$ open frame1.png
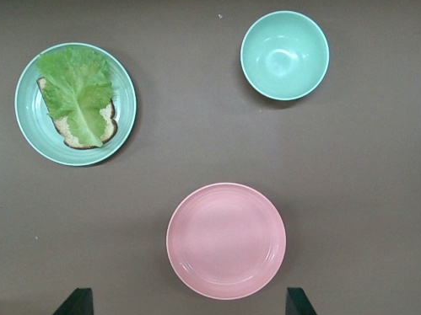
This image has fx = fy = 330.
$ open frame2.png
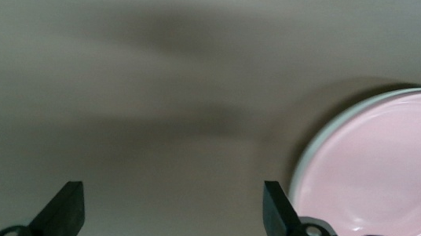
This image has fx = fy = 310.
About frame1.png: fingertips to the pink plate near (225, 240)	403 millimetres
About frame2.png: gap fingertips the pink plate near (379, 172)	211 millimetres
